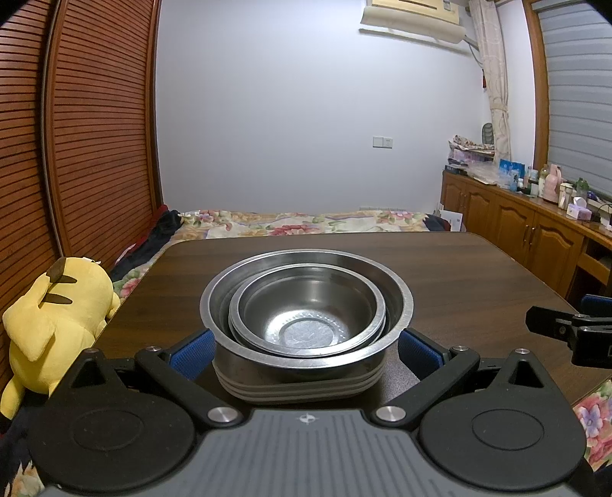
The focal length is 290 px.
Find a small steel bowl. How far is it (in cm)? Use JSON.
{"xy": [306, 309], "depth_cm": 29.0}
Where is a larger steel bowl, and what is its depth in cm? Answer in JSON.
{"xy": [215, 299], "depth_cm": 23.9}
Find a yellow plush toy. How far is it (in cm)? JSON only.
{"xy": [71, 292], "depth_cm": 52.1}
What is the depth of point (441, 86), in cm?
189.6
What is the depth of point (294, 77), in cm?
185.3
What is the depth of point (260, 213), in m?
1.63
